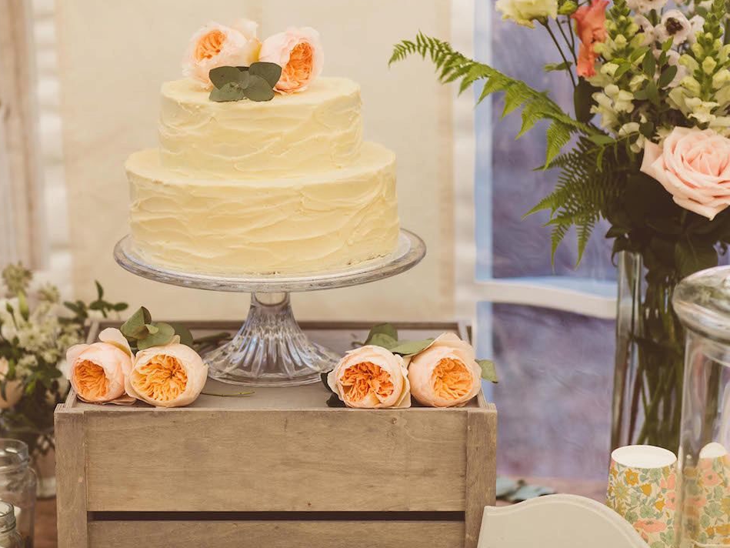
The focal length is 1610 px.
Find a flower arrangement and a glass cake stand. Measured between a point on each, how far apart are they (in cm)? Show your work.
Flower arrangement: pixel (7, 349), depth ≈ 179.9 cm
Glass cake stand: pixel (272, 312), depth ≈ 165.3 cm
Difference across the image ≈ 30.0 cm
Depth difference = 179.9 − 165.3 = 14.6 cm
Straight-line distance = √(difference across the image² + depth difference²) = √(30.0² + 14.6²) = 33.4 cm
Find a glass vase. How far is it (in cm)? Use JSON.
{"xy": [646, 358], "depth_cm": 165.2}
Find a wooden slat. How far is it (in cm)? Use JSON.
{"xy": [274, 459], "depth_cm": 152.4}
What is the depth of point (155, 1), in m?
1.885
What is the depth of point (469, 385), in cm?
152.9
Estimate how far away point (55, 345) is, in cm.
180.1
